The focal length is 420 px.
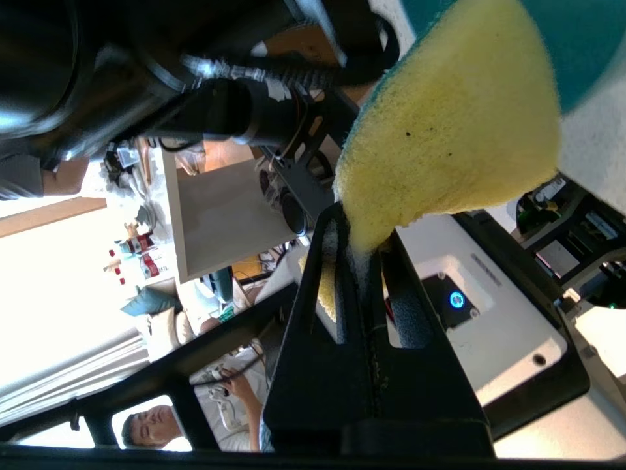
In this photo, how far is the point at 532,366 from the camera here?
15.60 inches

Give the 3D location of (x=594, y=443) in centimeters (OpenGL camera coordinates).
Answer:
(24.2, -18.0, -35.9)

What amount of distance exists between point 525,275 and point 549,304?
0.135ft

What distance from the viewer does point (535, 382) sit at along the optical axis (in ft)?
1.302

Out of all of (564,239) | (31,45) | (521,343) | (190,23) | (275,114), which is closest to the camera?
(31,45)

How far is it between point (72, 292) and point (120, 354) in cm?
96.0

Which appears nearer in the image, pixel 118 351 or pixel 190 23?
pixel 190 23

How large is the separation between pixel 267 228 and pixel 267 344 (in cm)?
171.5

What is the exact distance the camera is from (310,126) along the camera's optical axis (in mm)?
560

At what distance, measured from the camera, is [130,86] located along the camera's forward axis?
16.2 cm

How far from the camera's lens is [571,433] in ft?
1.221

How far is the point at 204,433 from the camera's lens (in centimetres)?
25.9

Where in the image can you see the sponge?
(448,130)

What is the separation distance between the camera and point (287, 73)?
0.508 ft

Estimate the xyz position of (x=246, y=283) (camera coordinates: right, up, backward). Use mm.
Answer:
(-367, -264, -2323)

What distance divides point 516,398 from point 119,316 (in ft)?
14.530

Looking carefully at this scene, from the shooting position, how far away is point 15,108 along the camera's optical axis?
5.21 inches

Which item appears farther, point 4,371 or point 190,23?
point 4,371
